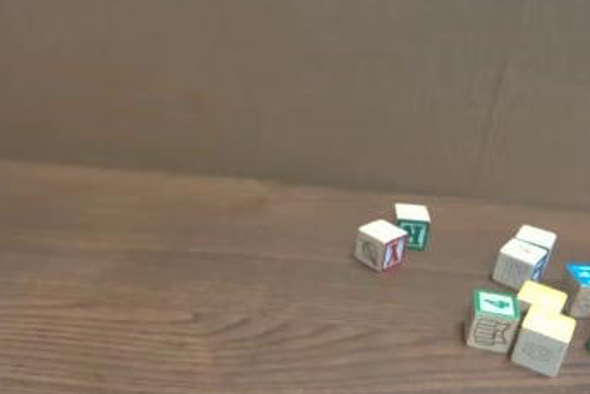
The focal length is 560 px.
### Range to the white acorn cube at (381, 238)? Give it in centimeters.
46.0

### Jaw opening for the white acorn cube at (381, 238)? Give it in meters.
0.042

